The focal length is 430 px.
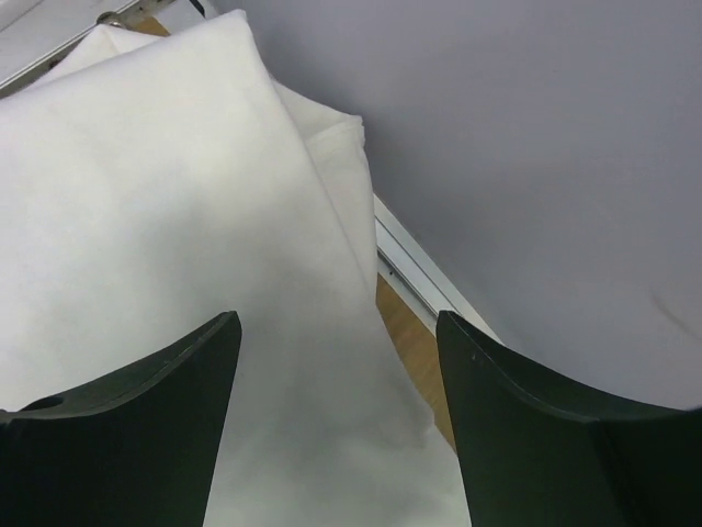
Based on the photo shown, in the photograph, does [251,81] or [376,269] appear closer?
[251,81]

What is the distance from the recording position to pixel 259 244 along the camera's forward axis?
17.0 cm

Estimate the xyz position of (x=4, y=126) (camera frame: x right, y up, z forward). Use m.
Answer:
(-0.120, 0.048, 0.147)

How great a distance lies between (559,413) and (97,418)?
71 mm

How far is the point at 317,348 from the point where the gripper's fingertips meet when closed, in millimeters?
33

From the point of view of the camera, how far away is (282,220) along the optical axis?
0.17m

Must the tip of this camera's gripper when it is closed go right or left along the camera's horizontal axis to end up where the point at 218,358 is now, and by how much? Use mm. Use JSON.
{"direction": "left", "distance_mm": 33}

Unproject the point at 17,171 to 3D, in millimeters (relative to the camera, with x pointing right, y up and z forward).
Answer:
(-117, 33, 147)

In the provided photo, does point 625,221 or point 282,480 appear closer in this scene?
point 625,221

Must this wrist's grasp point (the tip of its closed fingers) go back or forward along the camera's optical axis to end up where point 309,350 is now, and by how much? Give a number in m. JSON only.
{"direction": "forward", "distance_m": 0.027}

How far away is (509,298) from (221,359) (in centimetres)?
13.9

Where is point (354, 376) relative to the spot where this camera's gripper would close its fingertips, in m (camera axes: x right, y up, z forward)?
(0.006, -0.027, 0.032)

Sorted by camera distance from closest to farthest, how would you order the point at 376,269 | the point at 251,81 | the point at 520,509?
the point at 520,509, the point at 251,81, the point at 376,269

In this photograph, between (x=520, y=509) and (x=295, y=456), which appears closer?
(x=520, y=509)

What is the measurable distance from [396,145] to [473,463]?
135 mm

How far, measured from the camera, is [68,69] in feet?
0.52

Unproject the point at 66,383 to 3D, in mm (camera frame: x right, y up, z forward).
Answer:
(-101, -41, 149)

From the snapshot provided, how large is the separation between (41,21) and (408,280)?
0.603 ft

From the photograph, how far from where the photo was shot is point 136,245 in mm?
157

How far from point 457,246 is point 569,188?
0.07 metres

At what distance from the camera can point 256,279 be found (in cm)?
17.0

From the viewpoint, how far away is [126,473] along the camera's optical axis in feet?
0.25

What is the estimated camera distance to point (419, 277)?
20.5 cm

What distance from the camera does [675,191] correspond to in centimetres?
11.5

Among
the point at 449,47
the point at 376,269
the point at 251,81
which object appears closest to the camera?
the point at 449,47

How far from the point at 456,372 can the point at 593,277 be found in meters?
0.08

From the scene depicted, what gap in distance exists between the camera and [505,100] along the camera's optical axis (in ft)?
0.44
